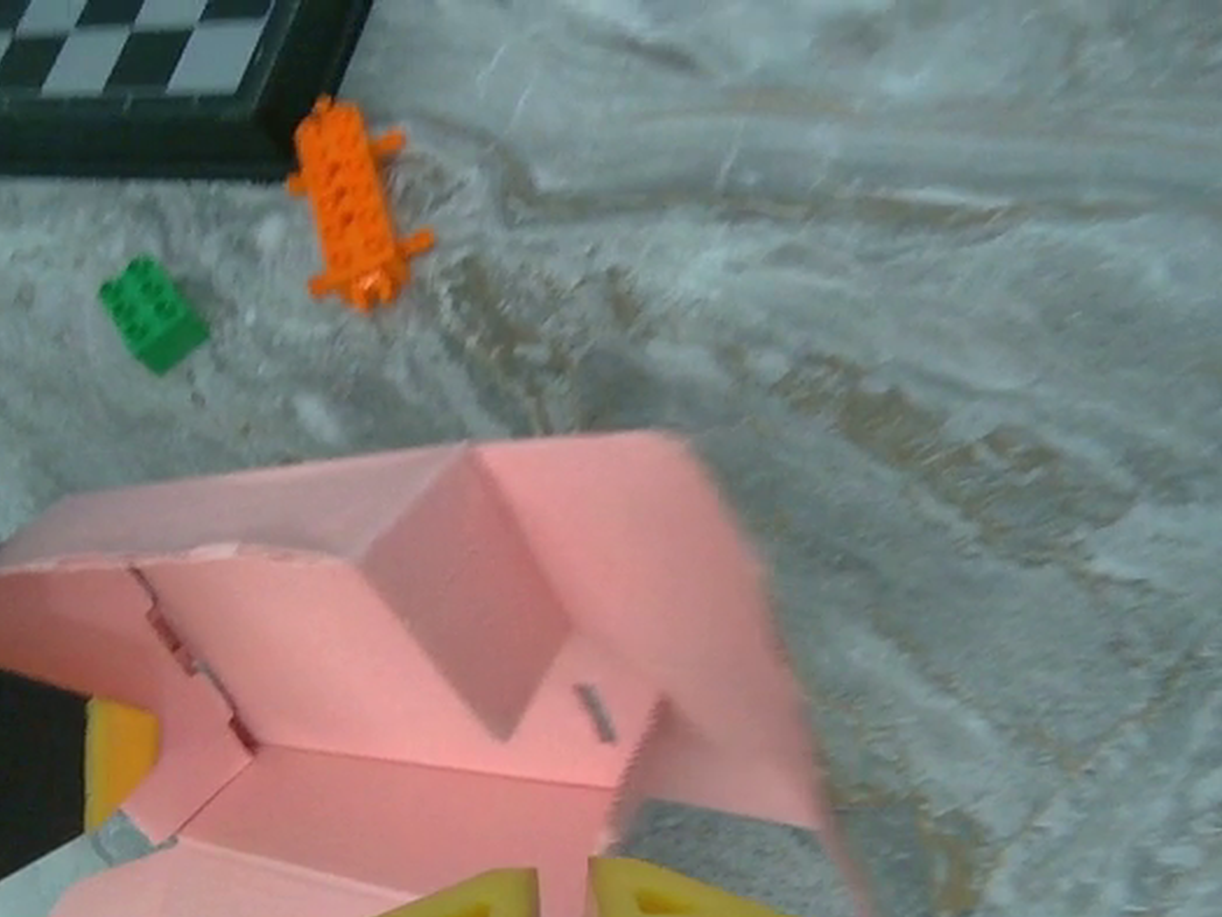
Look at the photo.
Which side of the green toy brick located at (159, 325) is the midpoint between the small orange toy brick located at (367, 262) and the green toy brick located at (159, 325), right or left?
A: left
B: right
-> B
Sliding the small orange toy brick located at (367, 262) toward the green toy brick located at (159, 325)? Push it left or right, as the camera sees it?
A: left
B: right
-> A
